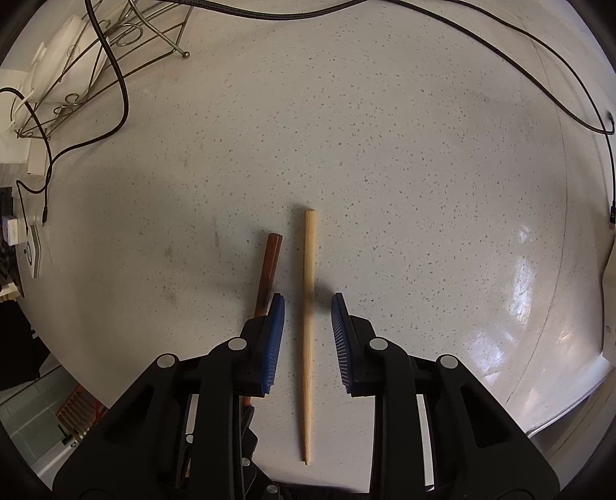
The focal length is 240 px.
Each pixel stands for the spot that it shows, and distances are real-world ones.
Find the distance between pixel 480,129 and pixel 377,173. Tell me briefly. Approximately 0.08 m.
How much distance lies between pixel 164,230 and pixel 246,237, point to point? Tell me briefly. Somewhere around 0.07 m.
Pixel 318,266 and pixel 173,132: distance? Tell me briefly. Roughly 0.13 m.
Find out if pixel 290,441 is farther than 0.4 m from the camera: No
